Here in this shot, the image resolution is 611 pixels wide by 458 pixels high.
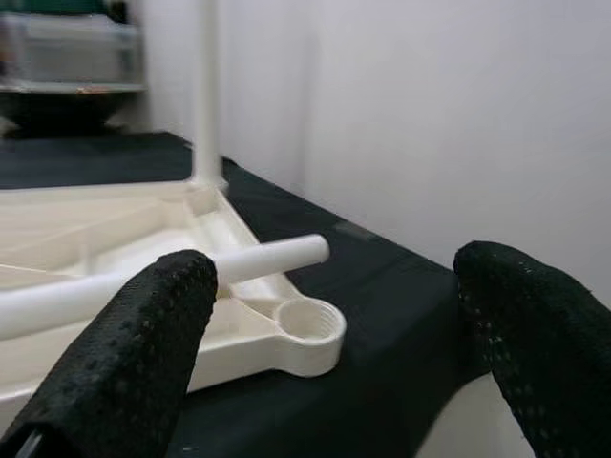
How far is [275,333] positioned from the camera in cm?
27.4

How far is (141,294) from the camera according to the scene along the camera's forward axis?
7.2 centimetres

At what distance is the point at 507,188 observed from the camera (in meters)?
0.425

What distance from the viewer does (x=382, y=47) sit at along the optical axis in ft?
1.644

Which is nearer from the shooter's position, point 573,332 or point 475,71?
point 573,332

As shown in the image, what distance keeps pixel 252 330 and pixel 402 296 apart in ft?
0.557

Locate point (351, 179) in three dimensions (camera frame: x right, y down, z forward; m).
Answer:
(0.063, -0.070, 0.573)

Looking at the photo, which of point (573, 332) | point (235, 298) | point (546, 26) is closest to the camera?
point (573, 332)

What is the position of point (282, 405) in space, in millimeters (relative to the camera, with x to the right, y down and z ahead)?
(-17, 116, 252)

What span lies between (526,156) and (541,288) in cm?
39.1

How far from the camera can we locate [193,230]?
46.2cm

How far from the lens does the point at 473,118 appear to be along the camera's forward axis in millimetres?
438

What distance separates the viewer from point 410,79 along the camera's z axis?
48.1 centimetres

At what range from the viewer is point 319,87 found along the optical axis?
58.3 centimetres

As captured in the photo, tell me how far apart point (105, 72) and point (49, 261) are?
2.266 ft

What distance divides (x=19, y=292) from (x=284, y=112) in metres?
0.489

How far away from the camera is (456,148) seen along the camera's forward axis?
18.00 inches

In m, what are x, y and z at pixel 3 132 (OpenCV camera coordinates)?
(-0.700, -0.219, 0.887)

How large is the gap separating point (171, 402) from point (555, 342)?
2.73 inches

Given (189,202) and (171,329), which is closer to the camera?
(171,329)

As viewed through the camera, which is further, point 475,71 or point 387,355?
point 475,71

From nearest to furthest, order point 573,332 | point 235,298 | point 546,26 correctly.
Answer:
point 573,332 → point 235,298 → point 546,26

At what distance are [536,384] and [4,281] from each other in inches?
14.50
